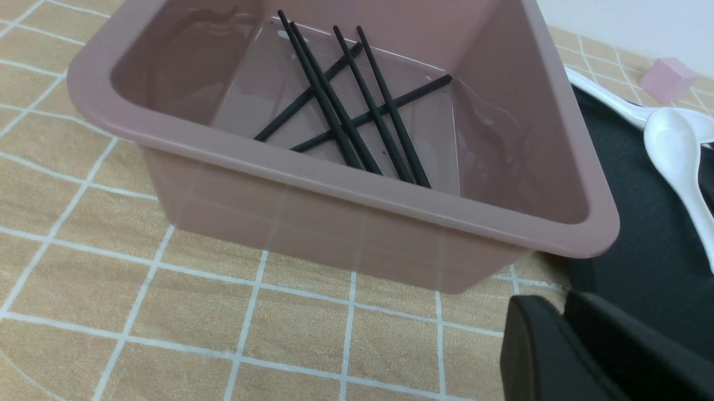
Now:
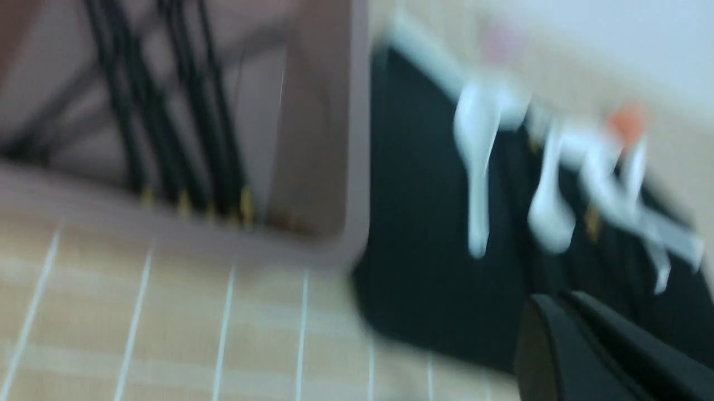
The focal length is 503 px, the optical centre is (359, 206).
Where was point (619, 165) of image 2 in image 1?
out of view
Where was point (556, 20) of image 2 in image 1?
out of view
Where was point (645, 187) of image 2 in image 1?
out of view
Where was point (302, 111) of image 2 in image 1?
[483, 135]
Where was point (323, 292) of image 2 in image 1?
hidden
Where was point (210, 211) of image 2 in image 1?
hidden
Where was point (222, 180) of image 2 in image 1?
hidden
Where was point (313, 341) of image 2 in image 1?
hidden
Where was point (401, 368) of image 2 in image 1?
out of view
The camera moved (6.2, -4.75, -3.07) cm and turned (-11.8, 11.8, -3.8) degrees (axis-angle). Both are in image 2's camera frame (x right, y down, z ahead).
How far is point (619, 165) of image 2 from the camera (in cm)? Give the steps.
Same point in image 1: out of view, so can't triangulate
Depth ≈ 58.1 cm
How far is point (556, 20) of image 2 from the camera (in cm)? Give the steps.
Same point in image 1: out of view, so can't triangulate
Depth ≈ 67.2 cm
